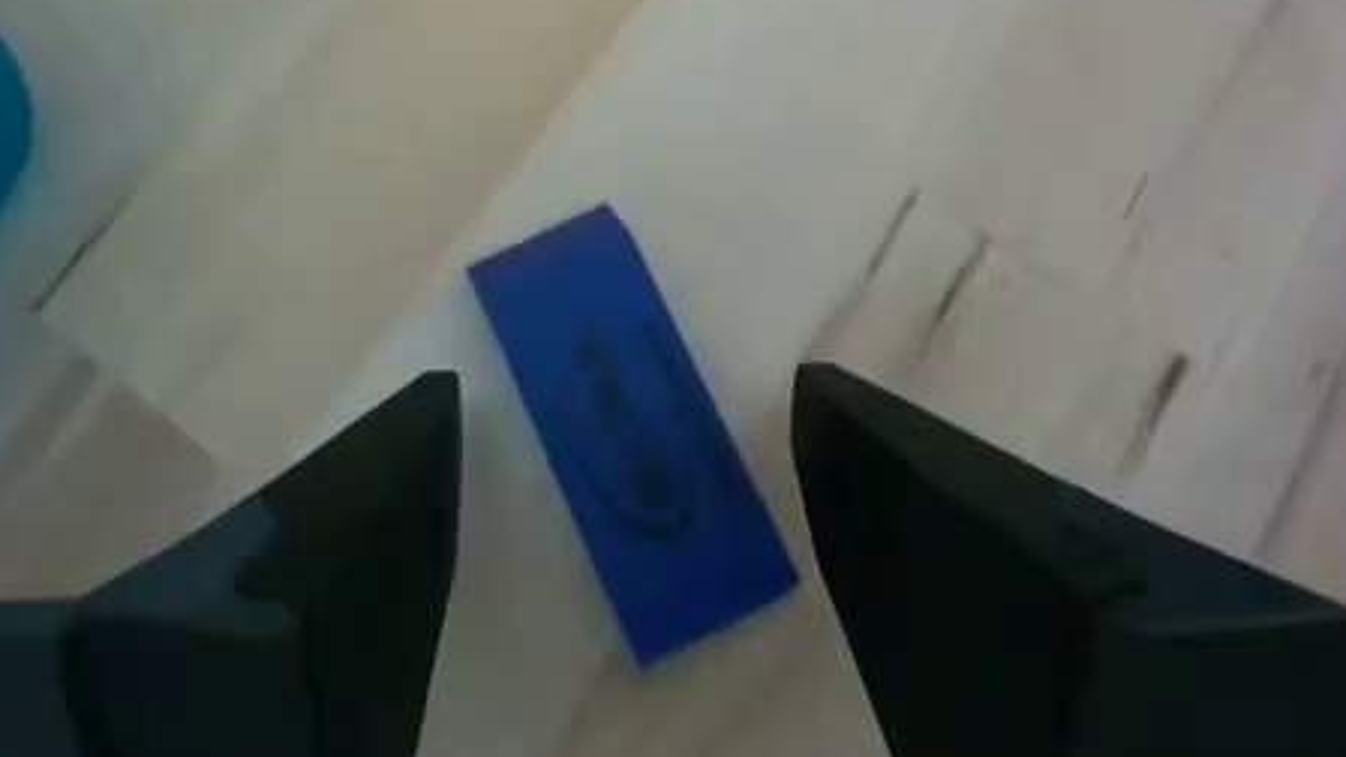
Prompt: Give your best guess for how wide the blue eraser is. (in mm)
Response: 20 mm

Prompt: Estimate the actual length of the blue eraser.
A. 50 mm
B. 31 mm
Response: A. 50 mm

